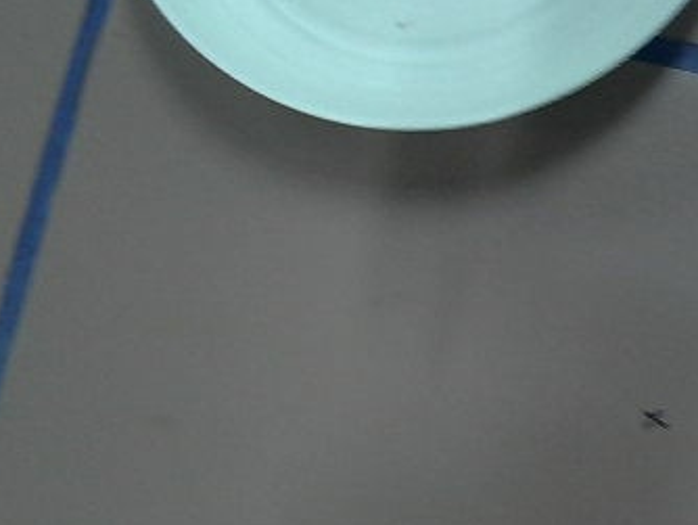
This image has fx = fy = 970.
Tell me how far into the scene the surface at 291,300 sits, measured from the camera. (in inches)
14.0 in.
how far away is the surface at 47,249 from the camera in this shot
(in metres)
0.381 m.
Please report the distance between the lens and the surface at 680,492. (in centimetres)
31.6 cm.
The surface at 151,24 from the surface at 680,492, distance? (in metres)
0.258 m.
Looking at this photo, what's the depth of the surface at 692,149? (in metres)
0.326 m.
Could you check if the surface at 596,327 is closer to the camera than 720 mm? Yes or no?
Yes.
